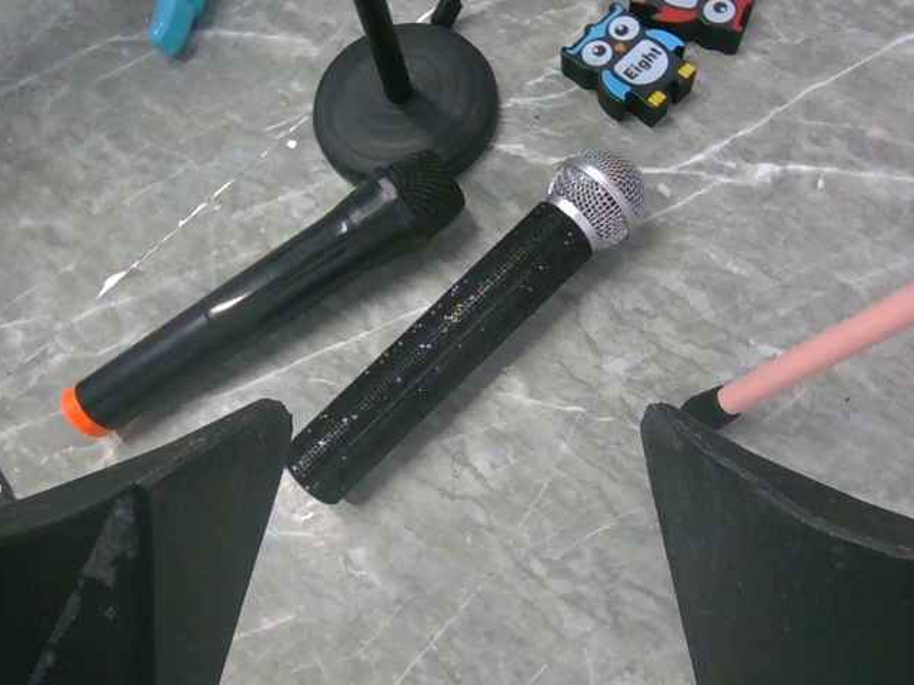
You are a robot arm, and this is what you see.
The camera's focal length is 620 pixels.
Question: Tell me whether the jaws would still fall short of the owl toy at pixel (626, 63) once pushed 130 mm along their axis. Return JSON.
Answer: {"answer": true}

Question: Estimate the left/right move needed to align the gripper with the owl toy at pixel (626, 63). Give it in millimeters. Return JSON. Count right as positive.
Answer: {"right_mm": 87}

